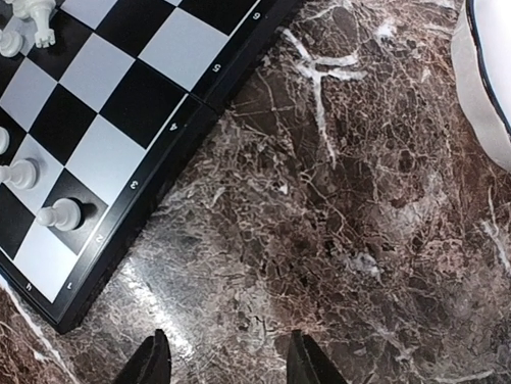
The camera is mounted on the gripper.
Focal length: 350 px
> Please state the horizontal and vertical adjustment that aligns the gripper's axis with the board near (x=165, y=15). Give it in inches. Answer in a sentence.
To center the board near (x=165, y=15) on the tool axis, the gripper moves 1.2in left and 3.5in up.
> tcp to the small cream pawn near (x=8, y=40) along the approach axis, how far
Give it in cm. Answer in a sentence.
The forward distance from the fingertips along the approach axis to the small cream pawn near (x=8, y=40) is 11.4cm.
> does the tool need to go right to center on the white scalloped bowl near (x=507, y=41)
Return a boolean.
True
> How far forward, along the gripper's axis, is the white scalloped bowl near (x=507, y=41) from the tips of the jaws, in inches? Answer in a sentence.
The forward offset of the white scalloped bowl near (x=507, y=41) from the gripper's fingertips along the gripper's axis is 3.0in.
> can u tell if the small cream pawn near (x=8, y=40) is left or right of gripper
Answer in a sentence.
The side of the gripper that the small cream pawn near (x=8, y=40) is on is the left.
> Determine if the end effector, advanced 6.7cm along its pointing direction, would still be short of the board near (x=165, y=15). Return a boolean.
True
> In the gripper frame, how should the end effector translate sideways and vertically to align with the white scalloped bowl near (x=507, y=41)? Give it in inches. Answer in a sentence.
To center the white scalloped bowl near (x=507, y=41) on the tool axis, the gripper moves 5.3in right and 3.6in up.
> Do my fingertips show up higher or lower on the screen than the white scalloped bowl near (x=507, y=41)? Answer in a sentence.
In the photo, the fingertips appear lower than the white scalloped bowl near (x=507, y=41).
